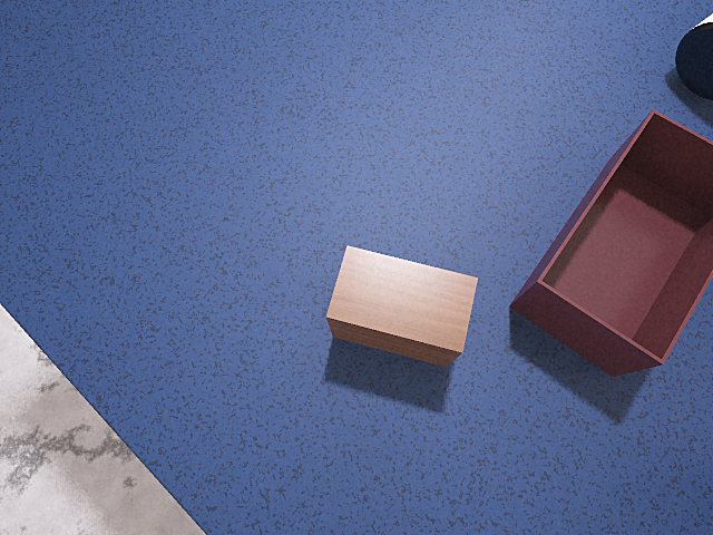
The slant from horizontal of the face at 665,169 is 90 degrees.
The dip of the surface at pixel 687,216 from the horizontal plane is 0 degrees.
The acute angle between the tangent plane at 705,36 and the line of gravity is 0 degrees.
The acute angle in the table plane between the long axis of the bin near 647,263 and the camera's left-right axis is 53 degrees.
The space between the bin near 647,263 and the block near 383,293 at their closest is 41 millimeters.
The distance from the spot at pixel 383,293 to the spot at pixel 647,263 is 243 millimeters.
